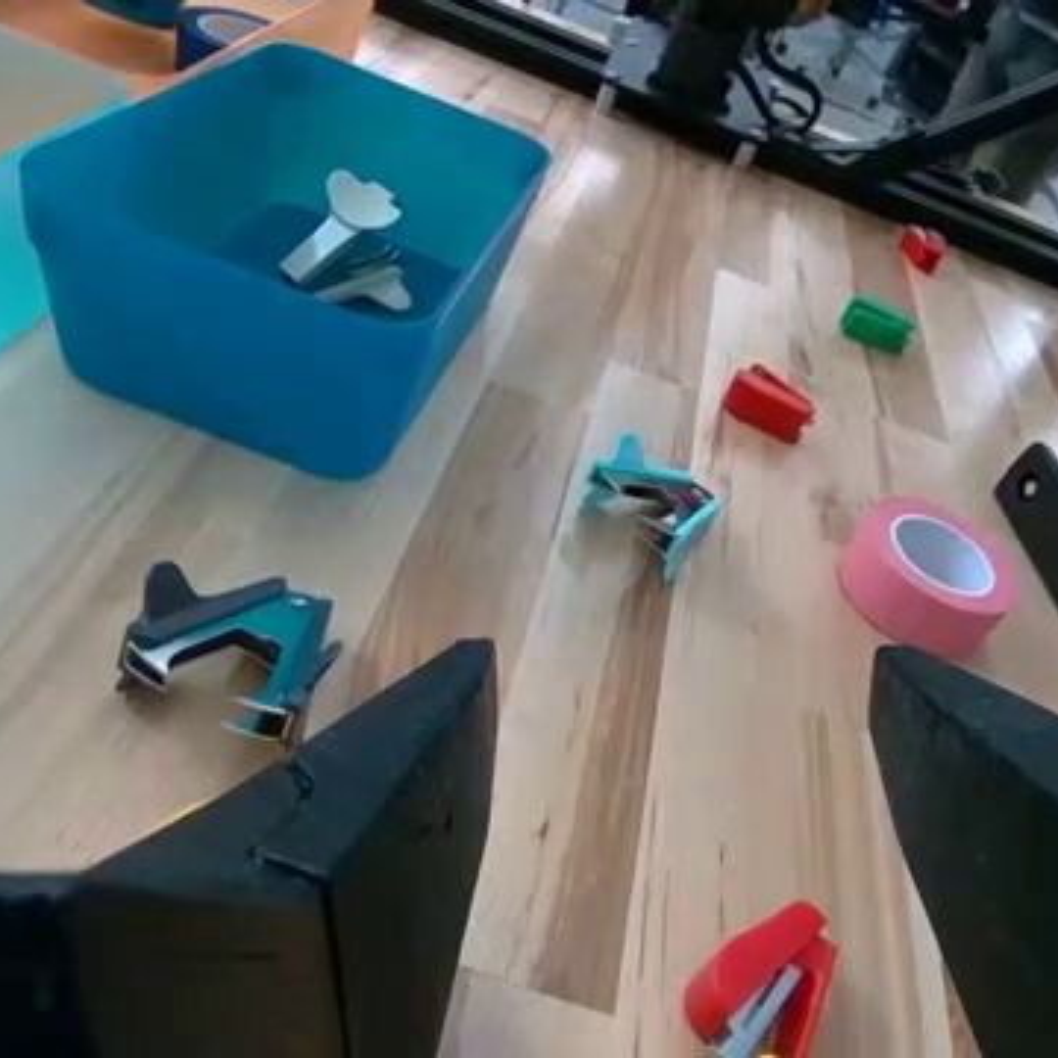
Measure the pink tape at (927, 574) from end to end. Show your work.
Real size ≈ 6.0 cm
Edge pixels: (861, 522), (989, 631)
Size in the image = √((989 - 861)² + (631 - 522)²) = 168 px
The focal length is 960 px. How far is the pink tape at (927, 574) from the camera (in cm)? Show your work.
Distance from the camera = focal length × real size / size in the image = 960 × 6.0 / 168 = 34.3 cm
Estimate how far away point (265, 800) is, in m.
0.069
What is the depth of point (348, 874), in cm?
6.2
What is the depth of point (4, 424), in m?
0.284
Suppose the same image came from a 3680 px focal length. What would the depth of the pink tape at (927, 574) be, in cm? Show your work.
Distance from the camera = focal length × real size / size in the image = 3680 × 6.0 / 168 = 131.4 cm
